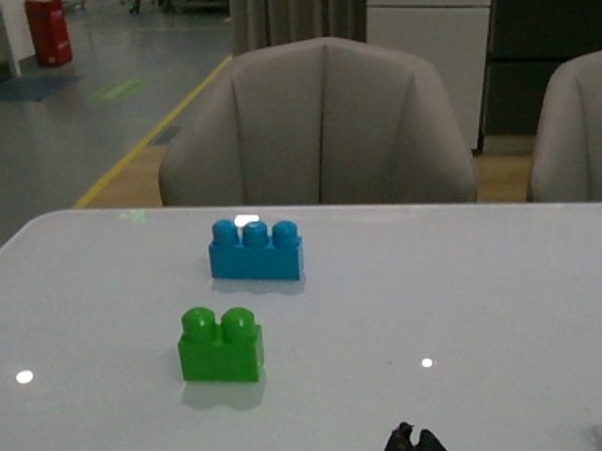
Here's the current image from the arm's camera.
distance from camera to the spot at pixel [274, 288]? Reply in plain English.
I'd estimate 0.681 m.
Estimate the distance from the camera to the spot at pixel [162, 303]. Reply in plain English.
It's about 0.665 m away.
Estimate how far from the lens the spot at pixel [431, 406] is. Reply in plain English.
The depth is 0.493 m.
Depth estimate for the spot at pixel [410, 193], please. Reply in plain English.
0.980 m from the camera.
